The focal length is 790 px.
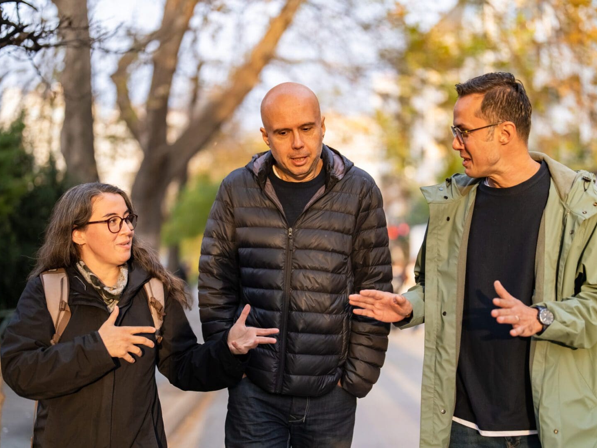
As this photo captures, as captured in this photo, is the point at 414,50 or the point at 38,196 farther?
the point at 414,50

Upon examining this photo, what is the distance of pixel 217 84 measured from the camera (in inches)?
660

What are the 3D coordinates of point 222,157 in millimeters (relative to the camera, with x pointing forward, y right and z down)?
(31322, -3006, -2645)

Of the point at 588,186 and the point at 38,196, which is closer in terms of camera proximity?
the point at 588,186

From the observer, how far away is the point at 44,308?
308cm

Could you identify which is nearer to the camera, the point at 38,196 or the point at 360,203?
the point at 360,203

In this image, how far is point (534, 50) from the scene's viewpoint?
490 inches

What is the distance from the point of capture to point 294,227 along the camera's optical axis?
366cm

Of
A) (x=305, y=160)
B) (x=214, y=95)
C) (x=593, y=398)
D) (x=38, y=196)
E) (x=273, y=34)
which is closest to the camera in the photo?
(x=593, y=398)

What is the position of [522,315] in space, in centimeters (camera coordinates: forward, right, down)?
(280, 80, 33)

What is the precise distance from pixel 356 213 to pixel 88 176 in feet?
26.3

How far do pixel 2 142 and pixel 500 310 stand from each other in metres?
8.80

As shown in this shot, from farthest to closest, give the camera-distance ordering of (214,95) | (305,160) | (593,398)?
(214,95)
(305,160)
(593,398)

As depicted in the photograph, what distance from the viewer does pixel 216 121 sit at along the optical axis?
14.0 m

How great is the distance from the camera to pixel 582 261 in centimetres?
304

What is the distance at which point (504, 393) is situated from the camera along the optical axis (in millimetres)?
3168

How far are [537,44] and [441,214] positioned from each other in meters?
9.43

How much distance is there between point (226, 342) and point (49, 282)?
0.77m

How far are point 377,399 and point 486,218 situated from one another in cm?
664

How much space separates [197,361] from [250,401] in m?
0.40

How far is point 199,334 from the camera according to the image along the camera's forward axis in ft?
54.0

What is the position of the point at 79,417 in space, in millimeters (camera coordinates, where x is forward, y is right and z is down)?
(3064, -849, 750)

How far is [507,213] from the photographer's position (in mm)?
3321
